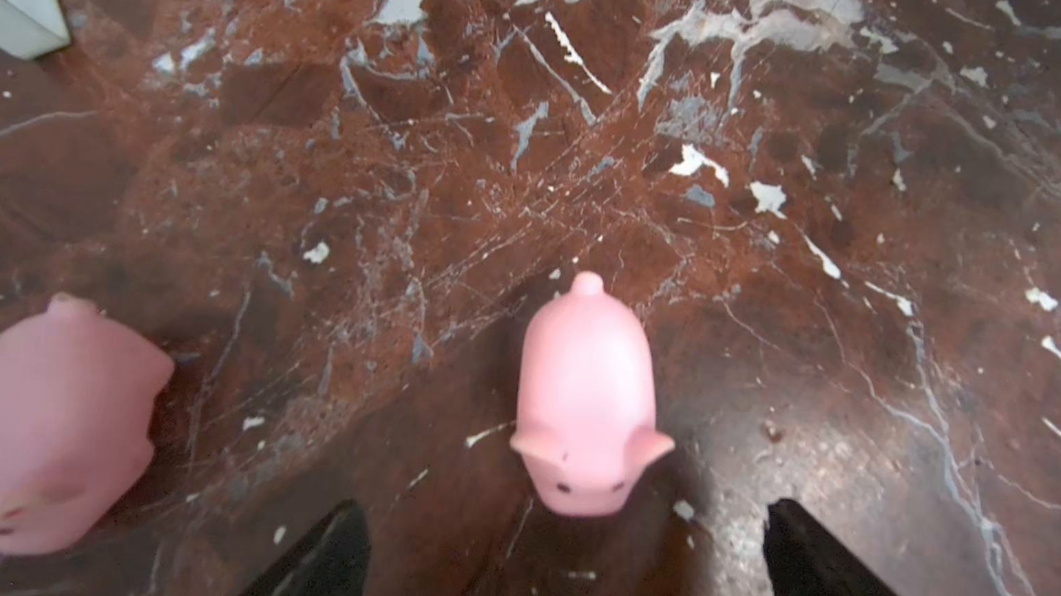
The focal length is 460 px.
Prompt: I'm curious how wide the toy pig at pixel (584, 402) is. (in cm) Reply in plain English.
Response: 3cm

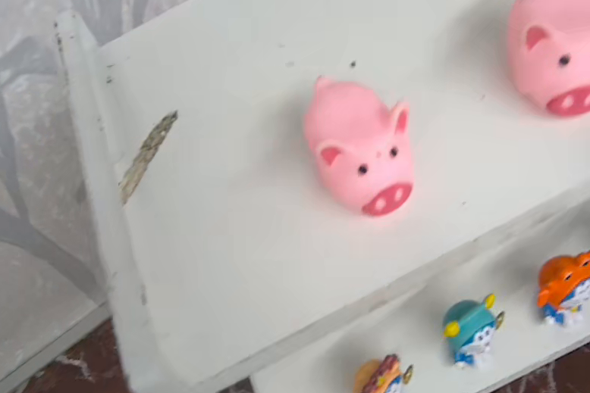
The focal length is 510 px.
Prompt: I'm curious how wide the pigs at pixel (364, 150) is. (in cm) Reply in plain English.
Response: 3cm

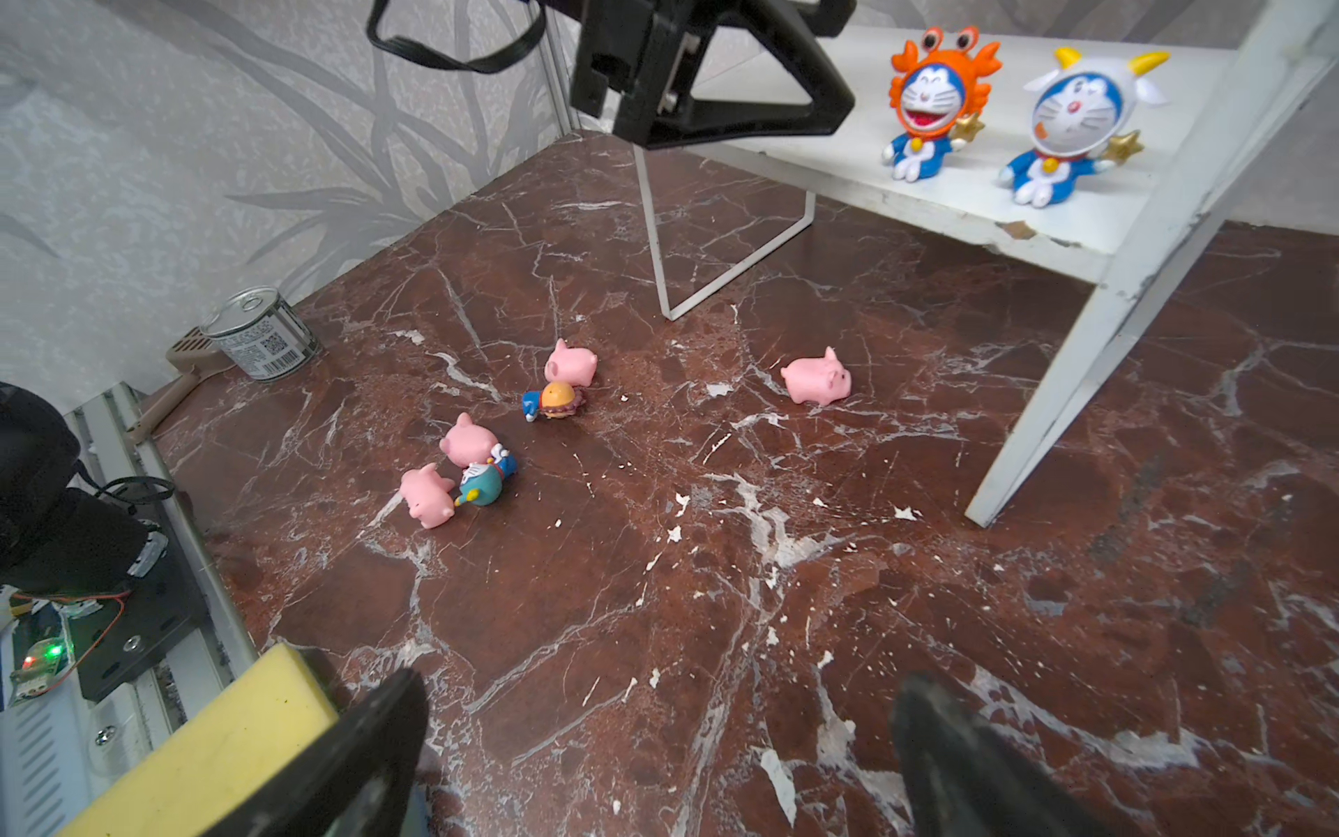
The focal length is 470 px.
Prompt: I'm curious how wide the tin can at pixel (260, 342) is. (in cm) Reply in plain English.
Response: 10cm

